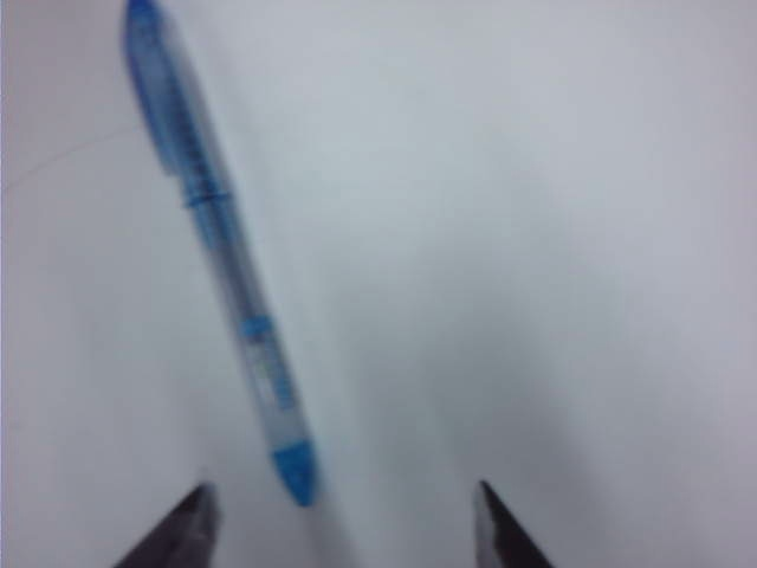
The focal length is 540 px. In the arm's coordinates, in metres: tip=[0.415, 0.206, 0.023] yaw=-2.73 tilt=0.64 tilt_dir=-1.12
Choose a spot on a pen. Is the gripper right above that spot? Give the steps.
Pen: pixel (161, 76)
Spot straight below the gripper: (361, 429)
Gap right in the picture ≈ -0.064 m
Gap up in the picture ≈ 0.103 m
Picture right, in the arm's axes = (cos(yaw), sin(yaw)) = (cos(-2.73), sin(-2.73)) = (-0.916, -0.400)
Picture up, in the arm's axes = (-sin(yaw), cos(yaw)) = (0.400, -0.916)
Move = gap right × picture right + gap up × picture up = -0.064 × (-0.916, -0.400) + 0.103 × (0.400, -0.916) = (0.100, -0.069) m
Target = tip + move = (0.415, 0.206) + (0.100, -0.069) = (0.515, 0.137) m
Length of the move = √(0.100² + (-0.069)²) = 0.121 m
Lined up (within 0.02 m)? 0.121 ≥ 0.02, so no
